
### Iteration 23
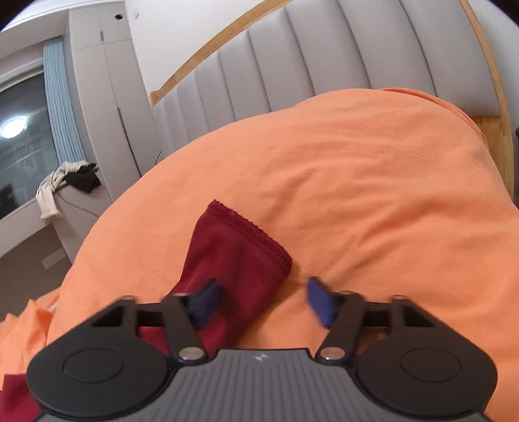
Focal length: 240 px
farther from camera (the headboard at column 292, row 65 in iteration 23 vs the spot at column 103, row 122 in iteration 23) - the spot at column 103, row 122 in iteration 23

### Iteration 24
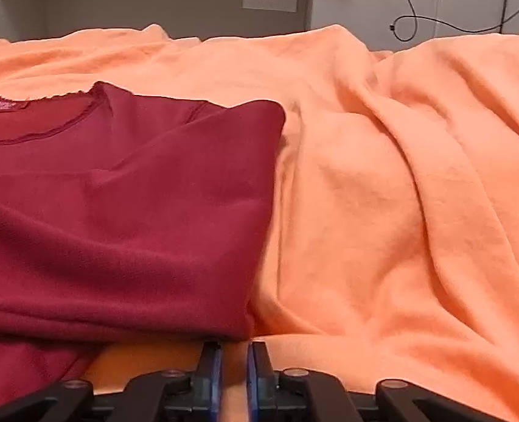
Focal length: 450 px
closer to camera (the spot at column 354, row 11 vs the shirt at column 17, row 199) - the shirt at column 17, row 199
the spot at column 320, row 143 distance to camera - 0.27 meters
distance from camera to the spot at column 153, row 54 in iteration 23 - 1.25 meters
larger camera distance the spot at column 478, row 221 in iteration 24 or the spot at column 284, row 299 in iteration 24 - the spot at column 478, row 221 in iteration 24
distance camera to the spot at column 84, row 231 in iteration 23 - 1.23 meters
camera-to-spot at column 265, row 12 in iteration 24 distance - 1.99 meters
